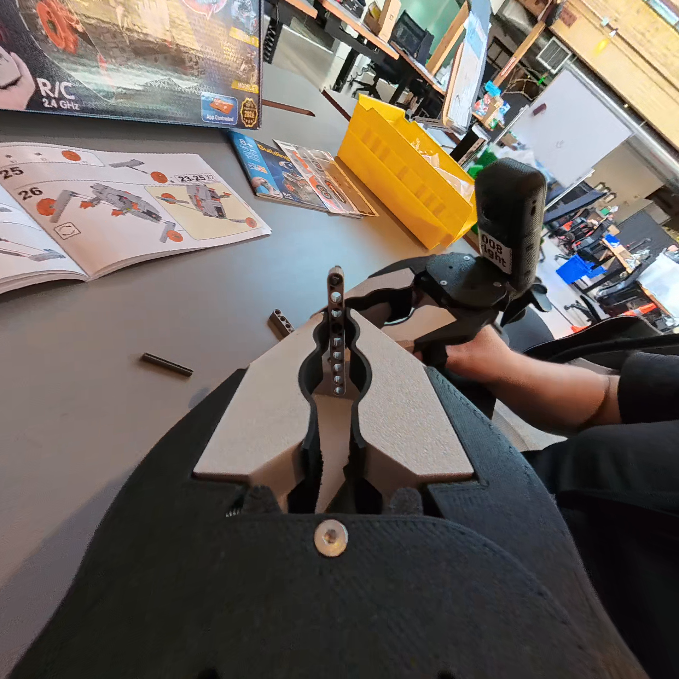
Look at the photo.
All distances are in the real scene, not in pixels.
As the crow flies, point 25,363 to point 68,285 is 2.3 inches.
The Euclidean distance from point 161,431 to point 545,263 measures 208.0 inches.
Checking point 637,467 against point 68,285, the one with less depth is point 68,285.
